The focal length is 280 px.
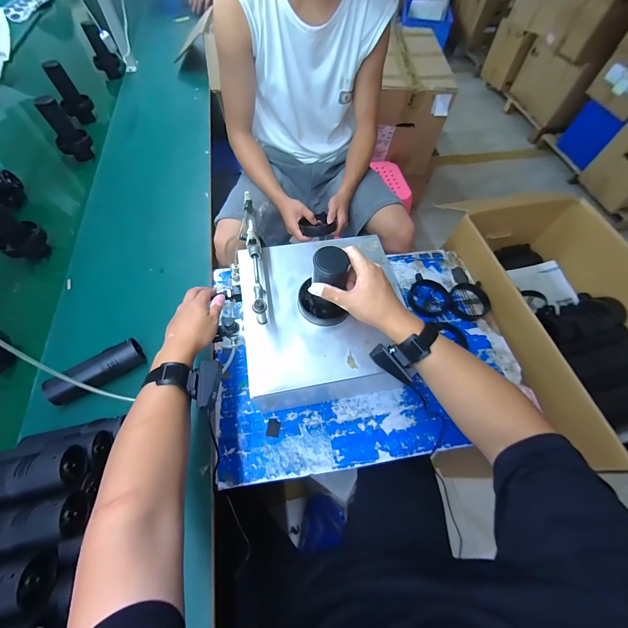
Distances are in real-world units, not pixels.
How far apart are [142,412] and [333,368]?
0.277 meters

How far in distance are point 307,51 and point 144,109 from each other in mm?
819

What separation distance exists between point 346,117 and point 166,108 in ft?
2.537

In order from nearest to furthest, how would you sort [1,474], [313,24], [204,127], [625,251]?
[1,474] → [313,24] → [625,251] → [204,127]

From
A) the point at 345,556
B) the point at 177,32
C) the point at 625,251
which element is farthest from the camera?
the point at 177,32

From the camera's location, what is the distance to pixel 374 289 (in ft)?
1.350

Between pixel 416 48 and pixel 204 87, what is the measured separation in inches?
41.87

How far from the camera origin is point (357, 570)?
0.465m

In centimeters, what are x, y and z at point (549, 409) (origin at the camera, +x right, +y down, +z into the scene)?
(51.4, 20.9, 61.6)

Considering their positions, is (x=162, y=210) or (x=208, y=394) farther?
(x=162, y=210)

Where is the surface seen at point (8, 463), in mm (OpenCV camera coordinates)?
(-409, 200, 378)

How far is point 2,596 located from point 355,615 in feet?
1.350

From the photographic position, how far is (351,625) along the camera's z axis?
0.348 m

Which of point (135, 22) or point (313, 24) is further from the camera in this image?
point (135, 22)

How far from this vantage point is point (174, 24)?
1427mm

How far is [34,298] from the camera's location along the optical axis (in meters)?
0.722

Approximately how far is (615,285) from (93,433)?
1.294m

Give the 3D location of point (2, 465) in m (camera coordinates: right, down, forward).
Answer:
(-0.415, 0.202, 0.377)

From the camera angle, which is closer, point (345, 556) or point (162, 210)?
point (345, 556)

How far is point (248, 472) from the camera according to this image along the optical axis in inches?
20.76

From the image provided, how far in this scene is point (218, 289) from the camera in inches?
28.62

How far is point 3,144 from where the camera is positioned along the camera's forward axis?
1.134 meters

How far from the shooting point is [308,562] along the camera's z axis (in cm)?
51.7
